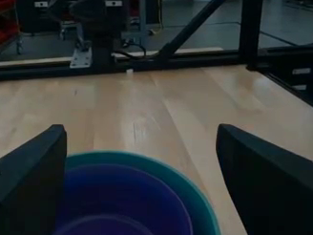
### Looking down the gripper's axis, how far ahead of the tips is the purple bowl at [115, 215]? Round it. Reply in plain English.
Looking down the gripper's axis, the fingertips are behind the purple bowl at [115, 215] by 4 inches.

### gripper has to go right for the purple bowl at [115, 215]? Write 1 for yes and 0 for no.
0

